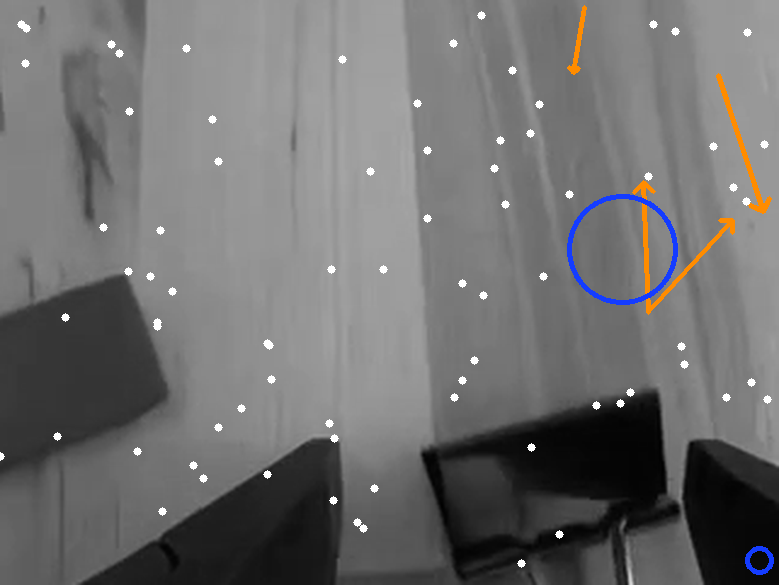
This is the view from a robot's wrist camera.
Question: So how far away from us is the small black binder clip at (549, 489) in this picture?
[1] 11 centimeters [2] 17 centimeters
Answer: 1

